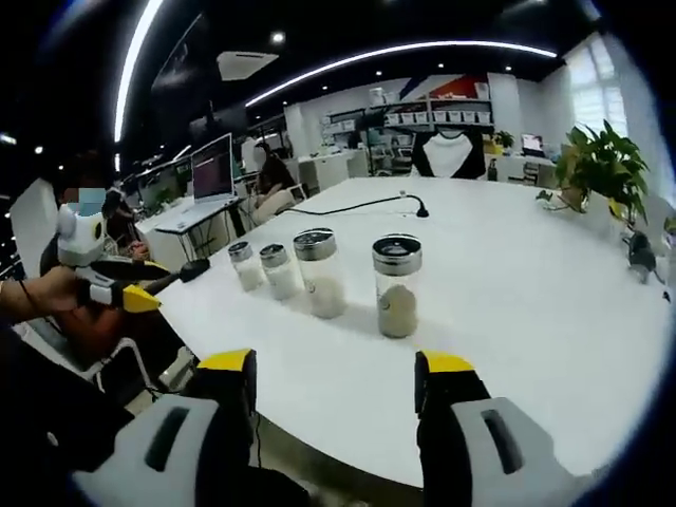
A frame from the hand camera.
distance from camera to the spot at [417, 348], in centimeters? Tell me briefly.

In camera coordinates, the spot at [417, 348] has a depth of 24.4 centimeters.

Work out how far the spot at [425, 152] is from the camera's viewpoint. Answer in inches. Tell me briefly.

In this image, the depth of the spot at [425, 152] is roughly 45.6 inches.

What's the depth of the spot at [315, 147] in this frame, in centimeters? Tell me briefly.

In this image, the depth of the spot at [315, 147] is roughly 594.5 centimeters.

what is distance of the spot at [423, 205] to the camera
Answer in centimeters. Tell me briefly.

The depth of the spot at [423, 205] is 58.5 centimeters.

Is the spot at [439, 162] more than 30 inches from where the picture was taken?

Yep

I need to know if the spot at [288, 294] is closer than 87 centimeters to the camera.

Yep

